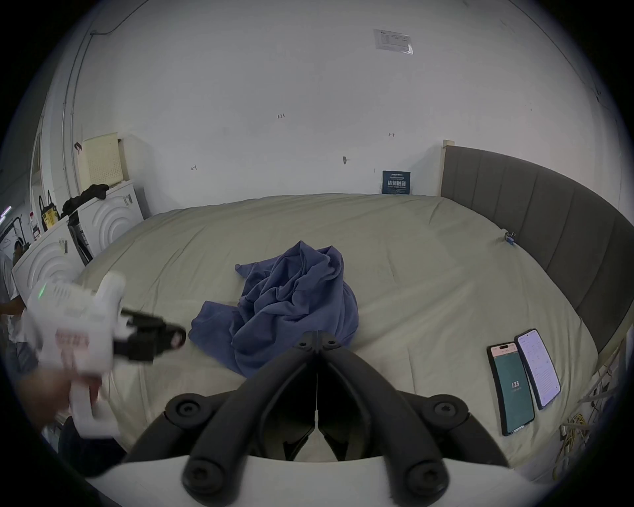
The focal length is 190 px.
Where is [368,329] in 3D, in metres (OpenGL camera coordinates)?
(0.082, -0.122, -0.278)

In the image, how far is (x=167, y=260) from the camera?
1.595 ft

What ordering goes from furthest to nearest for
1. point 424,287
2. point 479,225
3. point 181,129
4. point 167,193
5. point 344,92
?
1. point 167,193
2. point 181,129
3. point 344,92
4. point 479,225
5. point 424,287

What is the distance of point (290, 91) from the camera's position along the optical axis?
765 millimetres

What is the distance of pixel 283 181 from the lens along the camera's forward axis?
1.05m

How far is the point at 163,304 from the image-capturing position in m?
0.33

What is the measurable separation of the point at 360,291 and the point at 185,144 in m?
1.38

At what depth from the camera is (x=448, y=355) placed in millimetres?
213

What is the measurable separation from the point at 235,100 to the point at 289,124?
0.38m

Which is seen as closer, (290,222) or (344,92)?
(290,222)

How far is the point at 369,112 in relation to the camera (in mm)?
808

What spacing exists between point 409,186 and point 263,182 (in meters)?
0.89

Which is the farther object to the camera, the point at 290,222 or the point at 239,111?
the point at 239,111

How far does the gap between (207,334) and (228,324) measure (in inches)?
1.81

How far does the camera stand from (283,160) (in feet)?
3.23

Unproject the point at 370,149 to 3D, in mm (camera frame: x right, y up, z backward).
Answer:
(298, 588, -920)

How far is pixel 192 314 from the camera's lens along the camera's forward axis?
1.016 feet

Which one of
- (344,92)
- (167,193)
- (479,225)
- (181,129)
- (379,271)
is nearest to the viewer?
(379,271)

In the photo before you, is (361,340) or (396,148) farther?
(396,148)

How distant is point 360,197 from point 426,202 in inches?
12.51

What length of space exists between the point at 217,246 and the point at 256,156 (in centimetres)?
69.8

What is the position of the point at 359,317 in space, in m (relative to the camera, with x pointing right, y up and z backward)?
(0.072, -0.107, -0.300)

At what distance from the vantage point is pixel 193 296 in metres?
0.35
